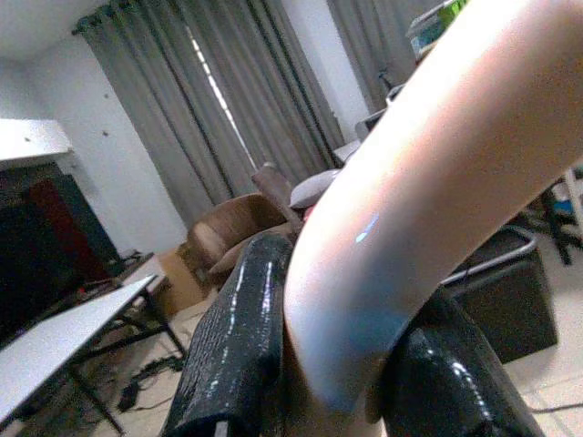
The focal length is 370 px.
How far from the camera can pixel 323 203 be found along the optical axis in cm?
6.3

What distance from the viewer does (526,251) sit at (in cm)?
101.0

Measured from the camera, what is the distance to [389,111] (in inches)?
2.38

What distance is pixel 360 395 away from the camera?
6.3cm

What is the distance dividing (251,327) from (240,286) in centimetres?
1.1

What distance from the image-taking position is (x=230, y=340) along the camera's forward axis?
54 millimetres

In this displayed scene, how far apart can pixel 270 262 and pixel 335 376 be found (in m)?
0.02

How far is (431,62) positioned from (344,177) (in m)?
0.02

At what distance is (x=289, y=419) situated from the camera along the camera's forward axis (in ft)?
0.21

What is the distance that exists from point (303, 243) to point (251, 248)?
18mm

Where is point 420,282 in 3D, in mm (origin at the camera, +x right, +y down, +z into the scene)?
(20, 11, 57)

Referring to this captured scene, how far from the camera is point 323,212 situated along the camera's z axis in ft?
0.20

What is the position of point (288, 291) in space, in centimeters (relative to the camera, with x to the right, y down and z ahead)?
(0.0, 1.4, 6.5)

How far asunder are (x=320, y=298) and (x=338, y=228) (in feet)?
0.04

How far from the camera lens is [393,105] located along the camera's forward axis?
0.199 ft

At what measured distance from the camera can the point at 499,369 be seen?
5.5cm

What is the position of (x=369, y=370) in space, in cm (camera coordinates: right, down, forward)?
(1.3, 2.6, 6.1)

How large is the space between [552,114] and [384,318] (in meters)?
0.04
